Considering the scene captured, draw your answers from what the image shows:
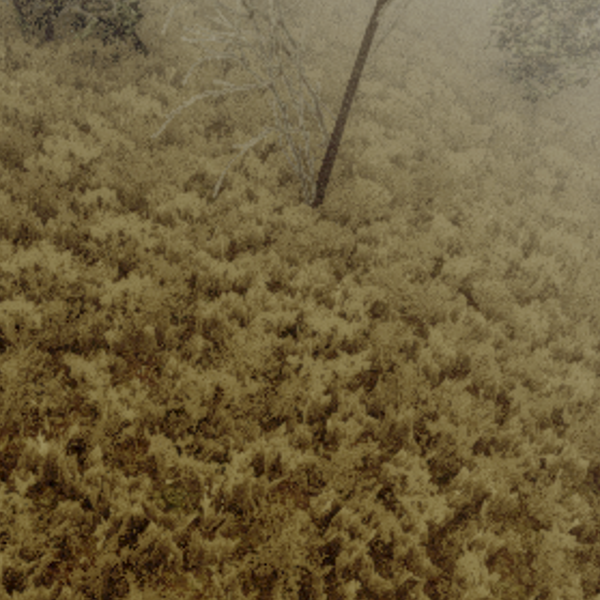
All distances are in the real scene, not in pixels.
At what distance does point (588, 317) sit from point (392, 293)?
2.78m

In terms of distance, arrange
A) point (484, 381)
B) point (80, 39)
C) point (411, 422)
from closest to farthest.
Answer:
1. point (411, 422)
2. point (484, 381)
3. point (80, 39)

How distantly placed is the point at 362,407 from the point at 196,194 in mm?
3755

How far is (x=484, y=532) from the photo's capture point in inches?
246

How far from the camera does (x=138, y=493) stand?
226 inches

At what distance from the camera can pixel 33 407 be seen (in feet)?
21.0

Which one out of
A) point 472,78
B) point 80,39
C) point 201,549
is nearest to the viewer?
point 201,549

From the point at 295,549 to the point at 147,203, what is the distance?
4997 mm

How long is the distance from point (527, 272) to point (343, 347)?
368 cm

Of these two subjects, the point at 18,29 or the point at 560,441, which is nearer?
the point at 560,441

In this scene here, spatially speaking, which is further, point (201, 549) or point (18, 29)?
point (18, 29)

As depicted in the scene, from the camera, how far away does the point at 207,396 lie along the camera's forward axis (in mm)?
6411

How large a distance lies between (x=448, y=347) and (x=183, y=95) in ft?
19.8

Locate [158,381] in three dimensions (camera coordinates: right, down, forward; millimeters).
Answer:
(-1283, 743, 6661)

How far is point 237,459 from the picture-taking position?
5.82 meters

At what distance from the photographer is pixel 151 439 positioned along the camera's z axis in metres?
5.88

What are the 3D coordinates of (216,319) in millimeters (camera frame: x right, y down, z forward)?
(-853, 186, 7511)

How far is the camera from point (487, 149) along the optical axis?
12726 mm

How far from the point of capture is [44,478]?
5.84 meters

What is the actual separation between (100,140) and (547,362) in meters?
6.58

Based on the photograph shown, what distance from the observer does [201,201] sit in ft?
29.1

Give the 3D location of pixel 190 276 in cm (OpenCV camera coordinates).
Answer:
(-116, -28, 776)

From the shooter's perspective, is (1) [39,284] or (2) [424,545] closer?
(2) [424,545]
